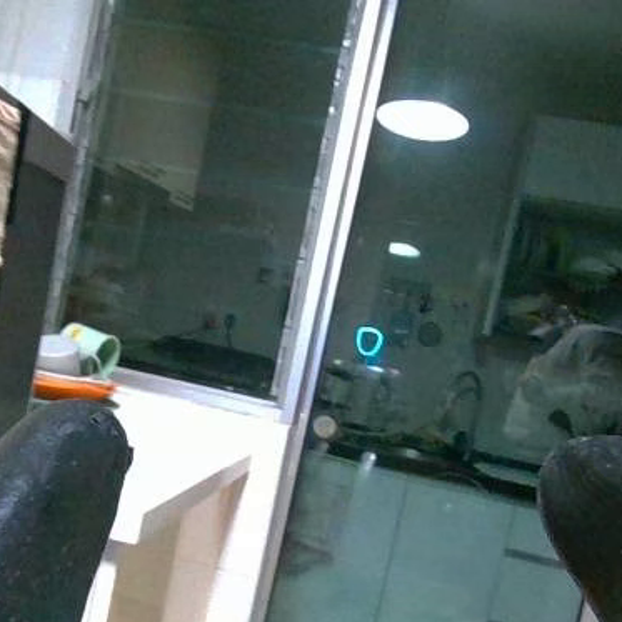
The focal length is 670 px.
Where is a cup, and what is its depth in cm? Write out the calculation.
Position in the image: (99, 346)
Opposite edges: (75, 321), (115, 366)
Size in the image = sqrt((115 - 75)^2 + (366 - 321)^2) = 60 px
Physical size: about 9.6 cm
Depth = focal length * physical size / size in the image = 670 * 9.6 / 60 = 107.2 cm
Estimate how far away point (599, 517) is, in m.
0.082
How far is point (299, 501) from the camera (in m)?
1.281
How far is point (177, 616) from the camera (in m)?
1.037
